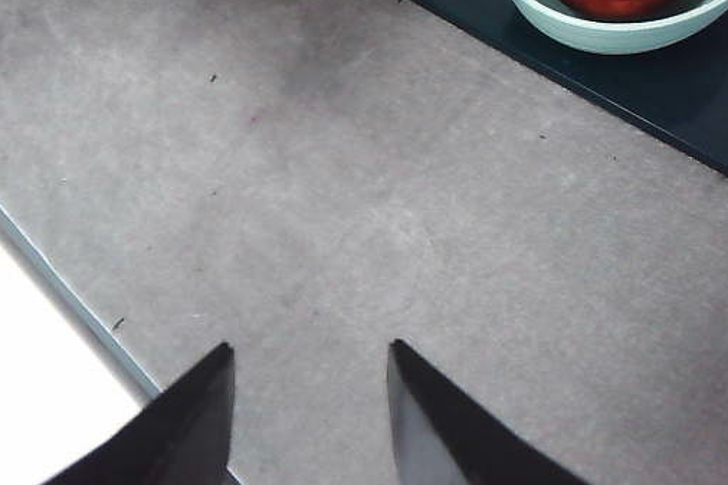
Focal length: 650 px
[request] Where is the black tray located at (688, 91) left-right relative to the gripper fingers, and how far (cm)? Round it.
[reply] I'd say 18 centimeters right.
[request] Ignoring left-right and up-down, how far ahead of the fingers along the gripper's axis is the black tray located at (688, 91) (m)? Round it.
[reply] I'd say 0.20 meters.
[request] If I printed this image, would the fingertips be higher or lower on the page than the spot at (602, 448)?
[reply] The fingertips are higher in the image.
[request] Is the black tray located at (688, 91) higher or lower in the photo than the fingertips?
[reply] In the photo, the black tray located at (688, 91) appears higher than the fingertips.
